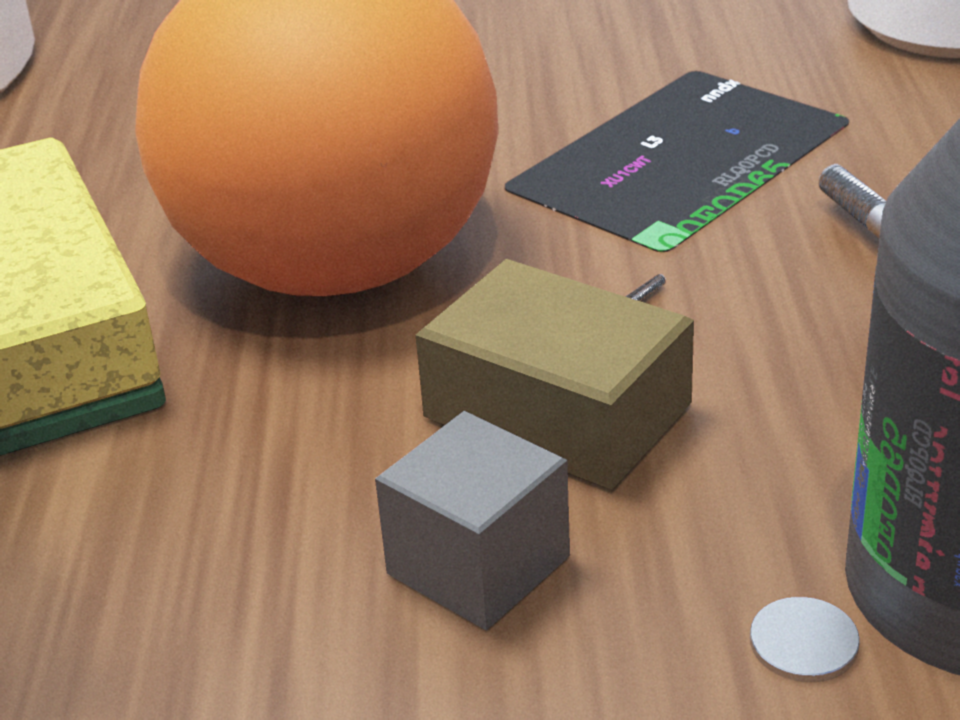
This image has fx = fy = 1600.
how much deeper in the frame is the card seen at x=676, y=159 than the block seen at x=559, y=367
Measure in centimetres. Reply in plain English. The additional distance from the camera to the card seen at x=676, y=159, beyond the block seen at x=559, y=367, is 11.2 cm.
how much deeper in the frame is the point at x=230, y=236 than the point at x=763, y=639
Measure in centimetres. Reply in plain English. The additional distance from the camera to the point at x=230, y=236, beyond the point at x=763, y=639, is 6.7 cm.
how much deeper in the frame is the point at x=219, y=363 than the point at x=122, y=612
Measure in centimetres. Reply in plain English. The additional distance from the camera to the point at x=219, y=363, beyond the point at x=122, y=612, is 6.4 cm.
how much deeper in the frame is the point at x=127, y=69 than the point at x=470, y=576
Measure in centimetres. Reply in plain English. The additional distance from the camera to the point at x=127, y=69, beyond the point at x=470, y=576, is 20.9 cm.
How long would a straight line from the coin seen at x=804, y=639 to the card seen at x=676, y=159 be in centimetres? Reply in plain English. Taking depth into account, the coin seen at x=804, y=639 and the card seen at x=676, y=159 are 17.7 cm apart.
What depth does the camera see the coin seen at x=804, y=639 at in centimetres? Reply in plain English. Relative to the camera, the coin seen at x=804, y=639 sits at a depth of 28.2 cm.
